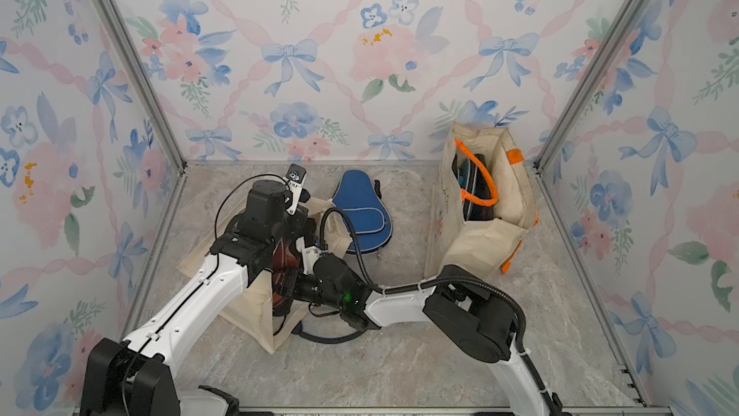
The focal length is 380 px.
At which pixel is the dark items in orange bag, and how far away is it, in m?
(472, 180), 0.932 m
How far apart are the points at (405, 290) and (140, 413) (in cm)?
41.0
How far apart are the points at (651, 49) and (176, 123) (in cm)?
122.3
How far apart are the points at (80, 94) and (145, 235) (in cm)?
42.2
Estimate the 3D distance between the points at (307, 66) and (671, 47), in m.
0.809
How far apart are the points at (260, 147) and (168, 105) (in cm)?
28.9
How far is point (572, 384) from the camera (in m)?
0.822
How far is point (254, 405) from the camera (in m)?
0.796
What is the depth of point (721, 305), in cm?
67.5
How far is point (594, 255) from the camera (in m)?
1.022
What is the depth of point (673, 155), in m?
0.783
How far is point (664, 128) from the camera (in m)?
0.801
